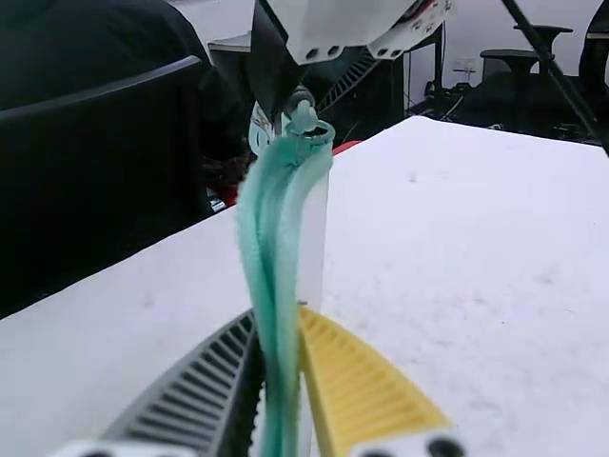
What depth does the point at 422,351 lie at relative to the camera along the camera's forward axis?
12.88 inches

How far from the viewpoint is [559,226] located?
42.2 cm

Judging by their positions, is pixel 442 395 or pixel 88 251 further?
pixel 88 251

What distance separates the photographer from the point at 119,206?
685 millimetres

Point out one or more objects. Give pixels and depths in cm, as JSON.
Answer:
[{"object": "office chair", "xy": [520, 63], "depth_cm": 159.3}]

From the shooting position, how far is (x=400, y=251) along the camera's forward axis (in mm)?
433

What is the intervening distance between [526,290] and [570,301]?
0.104 ft

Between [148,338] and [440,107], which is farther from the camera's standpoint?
[440,107]

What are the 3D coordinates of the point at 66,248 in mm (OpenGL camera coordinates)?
(-362, -26, -656)

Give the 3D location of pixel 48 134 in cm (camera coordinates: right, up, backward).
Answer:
(-33.2, 12.5, -55.8)

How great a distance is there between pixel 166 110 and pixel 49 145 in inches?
6.98

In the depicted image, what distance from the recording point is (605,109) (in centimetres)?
165.5

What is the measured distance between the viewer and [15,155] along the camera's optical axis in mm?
541

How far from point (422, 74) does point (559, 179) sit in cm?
224.3

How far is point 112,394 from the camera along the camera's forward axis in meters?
0.350

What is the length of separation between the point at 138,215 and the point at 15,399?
0.396 meters

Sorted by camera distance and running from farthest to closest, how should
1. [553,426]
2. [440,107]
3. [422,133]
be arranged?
[440,107] > [422,133] > [553,426]

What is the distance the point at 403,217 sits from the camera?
483 mm
